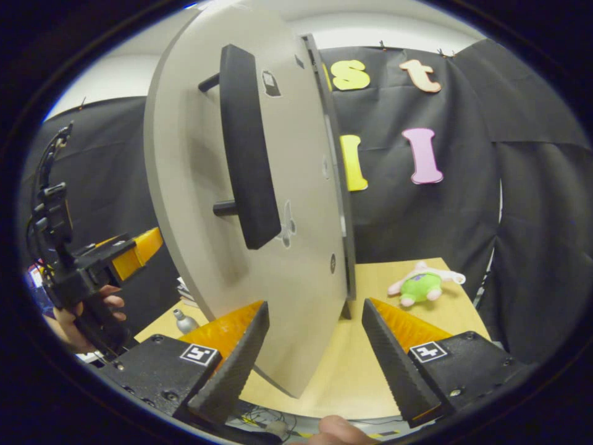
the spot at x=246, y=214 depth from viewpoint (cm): 10.7
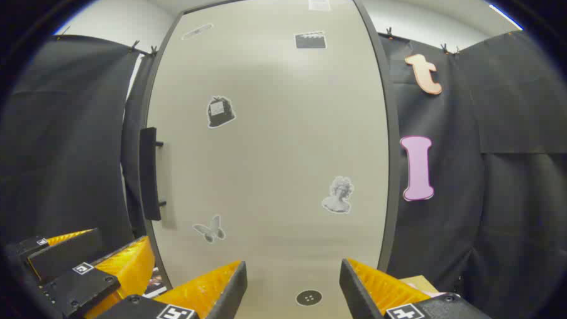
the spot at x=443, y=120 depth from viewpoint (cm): 71.7
